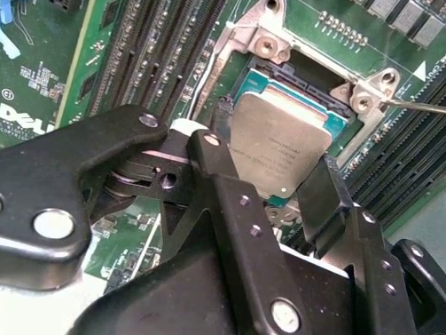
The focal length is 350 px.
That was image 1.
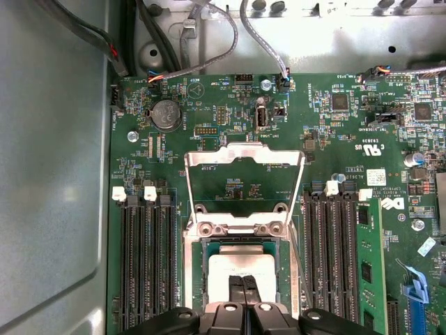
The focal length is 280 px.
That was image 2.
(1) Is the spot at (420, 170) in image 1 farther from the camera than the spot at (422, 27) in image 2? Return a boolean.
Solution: False
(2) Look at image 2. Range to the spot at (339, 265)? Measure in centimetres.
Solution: 17.9
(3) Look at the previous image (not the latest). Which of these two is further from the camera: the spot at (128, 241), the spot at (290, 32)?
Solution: spot at (128, 241)
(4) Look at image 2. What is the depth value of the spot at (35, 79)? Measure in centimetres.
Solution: 12.3
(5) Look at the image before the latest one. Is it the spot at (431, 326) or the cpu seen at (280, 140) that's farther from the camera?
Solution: cpu seen at (280, 140)
